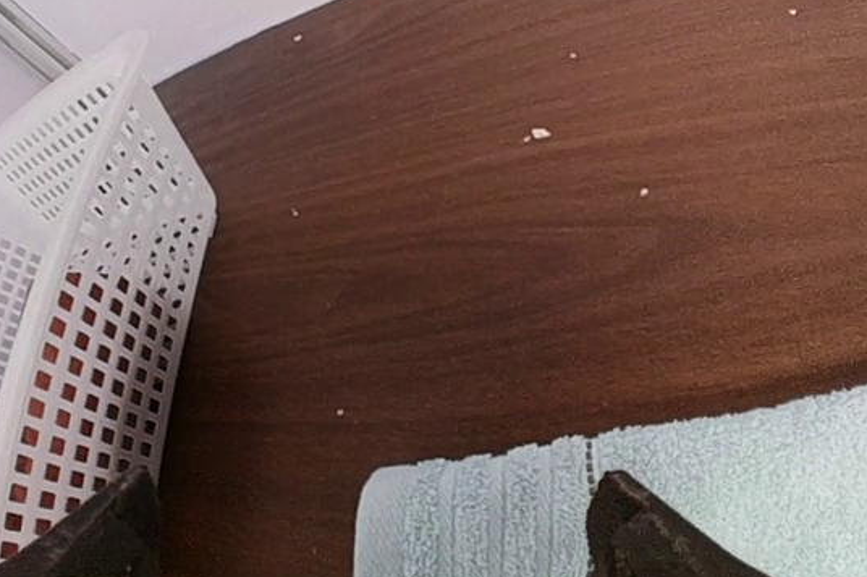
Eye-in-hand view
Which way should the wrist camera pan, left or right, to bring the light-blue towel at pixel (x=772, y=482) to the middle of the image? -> Right.
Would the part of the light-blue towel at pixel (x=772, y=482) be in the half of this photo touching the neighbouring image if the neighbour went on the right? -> Yes.
